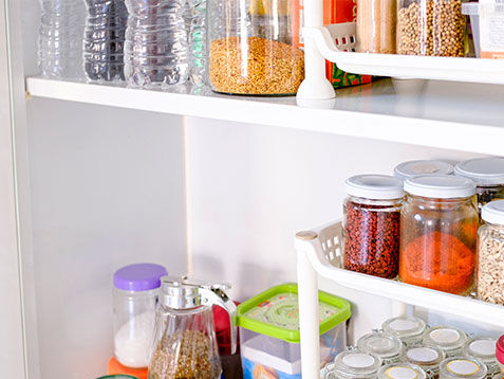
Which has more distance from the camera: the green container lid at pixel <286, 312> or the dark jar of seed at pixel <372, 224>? The green container lid.
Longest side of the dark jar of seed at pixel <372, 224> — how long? 0.11 meters.
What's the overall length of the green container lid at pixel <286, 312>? 0.15 meters.
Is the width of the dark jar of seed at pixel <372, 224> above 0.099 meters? No.
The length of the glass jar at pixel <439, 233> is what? 0.12 meters.
